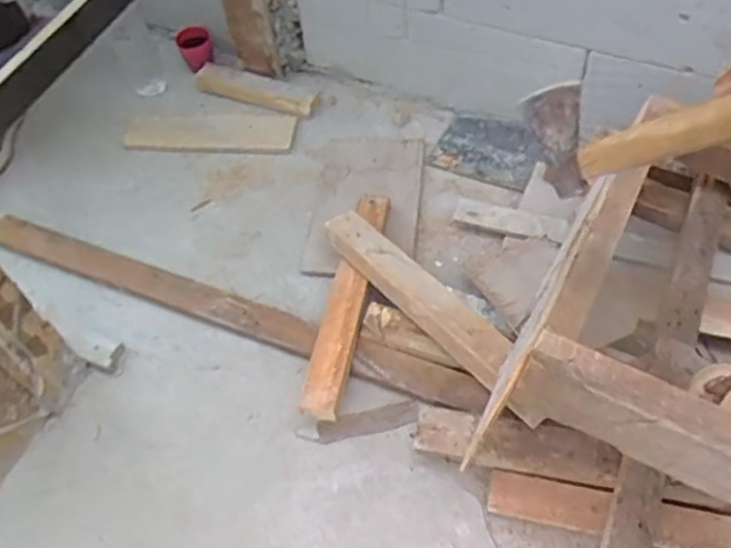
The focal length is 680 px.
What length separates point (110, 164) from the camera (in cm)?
155.9

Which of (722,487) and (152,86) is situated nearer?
(722,487)

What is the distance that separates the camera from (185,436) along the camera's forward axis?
1.118 metres

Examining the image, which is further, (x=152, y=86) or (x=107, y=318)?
(x=152, y=86)

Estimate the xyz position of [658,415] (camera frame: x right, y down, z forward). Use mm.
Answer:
(279, 135, 645)

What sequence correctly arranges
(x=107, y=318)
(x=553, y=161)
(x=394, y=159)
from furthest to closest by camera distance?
(x=394, y=159) > (x=107, y=318) > (x=553, y=161)

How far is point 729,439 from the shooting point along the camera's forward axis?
2.079 feet

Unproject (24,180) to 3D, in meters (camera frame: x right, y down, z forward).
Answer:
(-0.741, -0.203, 1.476)

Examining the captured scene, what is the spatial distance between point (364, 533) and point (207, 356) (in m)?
0.408

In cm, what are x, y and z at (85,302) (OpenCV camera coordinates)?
(-52.6, 5.4, 127.6)

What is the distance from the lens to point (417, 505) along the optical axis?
1.006 meters

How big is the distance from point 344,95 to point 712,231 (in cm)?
83.8

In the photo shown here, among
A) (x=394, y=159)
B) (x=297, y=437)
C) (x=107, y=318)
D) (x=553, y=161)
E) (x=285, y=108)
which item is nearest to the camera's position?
(x=553, y=161)

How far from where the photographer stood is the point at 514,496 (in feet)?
3.189

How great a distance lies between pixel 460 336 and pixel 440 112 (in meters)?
0.598

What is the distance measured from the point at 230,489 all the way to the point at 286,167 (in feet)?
2.312

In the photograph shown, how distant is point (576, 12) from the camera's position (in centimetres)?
112.2

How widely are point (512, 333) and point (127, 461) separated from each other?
2.129 feet

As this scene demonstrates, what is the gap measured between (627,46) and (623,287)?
391 millimetres

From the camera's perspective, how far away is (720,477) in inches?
25.71

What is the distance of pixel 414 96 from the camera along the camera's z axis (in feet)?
4.792

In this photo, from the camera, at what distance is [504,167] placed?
1.343m

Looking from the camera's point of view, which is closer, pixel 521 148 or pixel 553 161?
pixel 553 161
